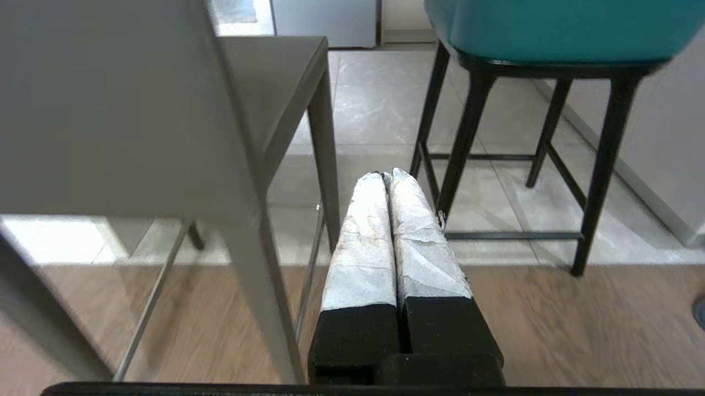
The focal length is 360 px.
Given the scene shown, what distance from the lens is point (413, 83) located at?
188.0 cm

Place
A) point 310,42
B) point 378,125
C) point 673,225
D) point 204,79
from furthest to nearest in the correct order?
point 378,125 → point 673,225 → point 310,42 → point 204,79

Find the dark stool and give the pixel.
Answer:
(473, 110)

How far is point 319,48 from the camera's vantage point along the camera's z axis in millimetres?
566

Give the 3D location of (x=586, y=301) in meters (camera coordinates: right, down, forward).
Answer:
(0.579, 0.249, 0.873)

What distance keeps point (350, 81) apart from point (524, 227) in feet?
4.083

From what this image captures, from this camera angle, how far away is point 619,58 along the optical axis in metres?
0.562

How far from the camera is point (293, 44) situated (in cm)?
57.0

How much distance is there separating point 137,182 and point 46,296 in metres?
0.346

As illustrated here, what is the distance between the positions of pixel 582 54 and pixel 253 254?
0.578m

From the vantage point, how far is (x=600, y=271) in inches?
36.97

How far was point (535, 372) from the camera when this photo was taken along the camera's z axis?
75.1 centimetres

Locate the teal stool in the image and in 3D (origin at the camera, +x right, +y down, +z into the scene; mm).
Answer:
[551,27], at (297, -261, 528)

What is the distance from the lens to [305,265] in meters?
0.974

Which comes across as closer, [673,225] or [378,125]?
[673,225]

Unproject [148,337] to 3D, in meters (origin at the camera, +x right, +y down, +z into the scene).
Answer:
(-0.475, 0.319, 0.822)

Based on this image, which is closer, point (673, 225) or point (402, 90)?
point (673, 225)

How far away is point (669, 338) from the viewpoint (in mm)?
795

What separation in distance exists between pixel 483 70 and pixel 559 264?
62.7cm
